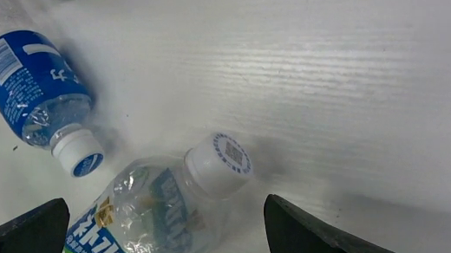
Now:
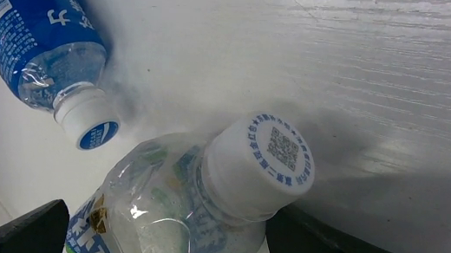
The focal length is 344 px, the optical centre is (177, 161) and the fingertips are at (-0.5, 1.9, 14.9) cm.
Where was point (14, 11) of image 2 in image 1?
[24, 69]
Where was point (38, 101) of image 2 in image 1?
[37, 139]
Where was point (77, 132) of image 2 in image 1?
[73, 162]
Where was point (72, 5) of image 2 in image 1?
[66, 67]
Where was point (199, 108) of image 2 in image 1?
[167, 141]
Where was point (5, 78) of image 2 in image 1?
[11, 120]
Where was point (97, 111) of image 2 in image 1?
[89, 144]
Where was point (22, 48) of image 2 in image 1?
[31, 96]
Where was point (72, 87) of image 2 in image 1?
[66, 127]
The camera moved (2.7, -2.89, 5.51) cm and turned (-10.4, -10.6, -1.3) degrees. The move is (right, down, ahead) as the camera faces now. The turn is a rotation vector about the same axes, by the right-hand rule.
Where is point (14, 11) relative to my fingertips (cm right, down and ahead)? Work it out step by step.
Same point in image 1: (24, 69)
Lens distortion: small
Without the rotation = (24, 69) rotated by (10.4, 10.6, 1.3) degrees = (91, 3)
Parallax in x = 91 - 14 = 77 px
Pixels from centre = 91 - 177 = -86 px
Depth = (focal length * move right - pixels from centre * move ahead) / parallax = (344 * 2.7 - (-86) * 5.51) / 77 = (928.8 - (-473.86)) / 77 = 1402.66 / 77 = 18.2 cm
Right of the camera ~ -8.8 cm
Down from the camera ~ -8.0 cm
From the fingertips = (right, down, depth) - fingertips = (-8.8, -8.0, 18.2) - (-0.5, 1.9, 14.9) = (-8.3, -9.9, 3.3) cm
If I closed now, would that point be between the fingertips? no
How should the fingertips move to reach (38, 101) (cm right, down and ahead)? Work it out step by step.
Same point in image 1: (37, 139)
Lens distortion: small
Without the rotation = (37, 139) rotated by (10.4, 10.6, 1.3) degrees = (105, 75)
Parallax in x = 105 - 38 = 67 px
Pixels from centre = 105 - 177 = -72 px
Depth = (focal length * move right - pixels from centre * move ahead) / parallax = (344 * 2.7 - (-72) * 5.51) / 67 = (928.8 - (-396.72)) / 67 = 1325.52 / 67 = 19.8 cm
Right of the camera = (x - centre x) * depth / focal length = (38 - 177) * 19.8 / 344 = -8.0 cm
Down from the camera = (y - centre y) * depth / focal length = (101 - 161) * 19.8 / 344 = -3.5 cm
From the fingertips = (right, down, depth) - fingertips = (-8.0, -3.5, 19.8) - (-0.5, 1.9, 14.9) = (-7.5, -5.4, 4.9) cm
If I closed now, would that point be between the fingertips? no
